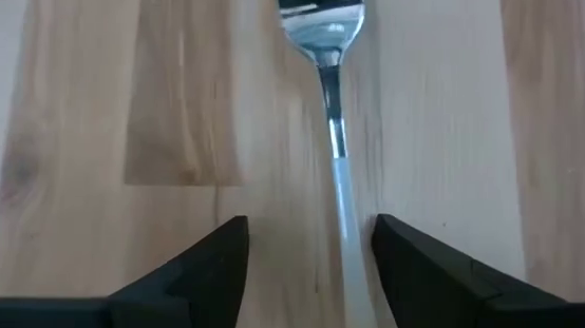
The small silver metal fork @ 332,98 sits 4.3 in from the camera.
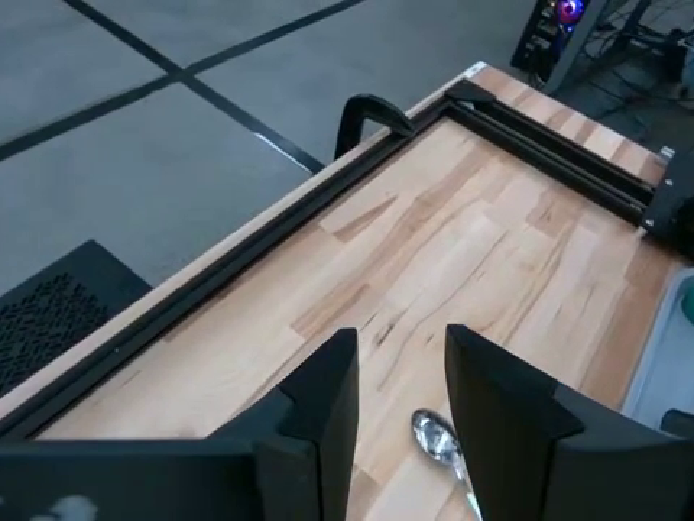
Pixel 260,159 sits 72.9 in from the camera.
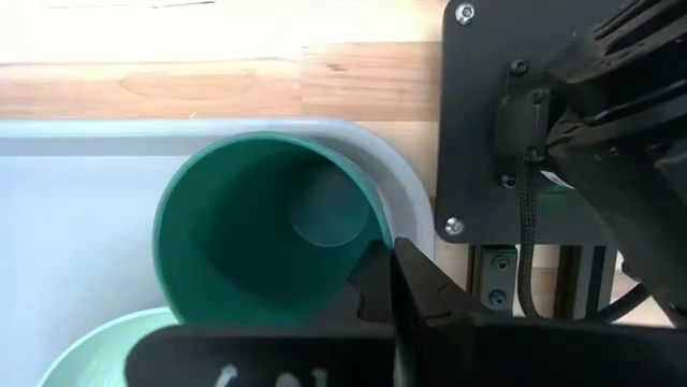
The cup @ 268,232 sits 6.9 in from the camera.
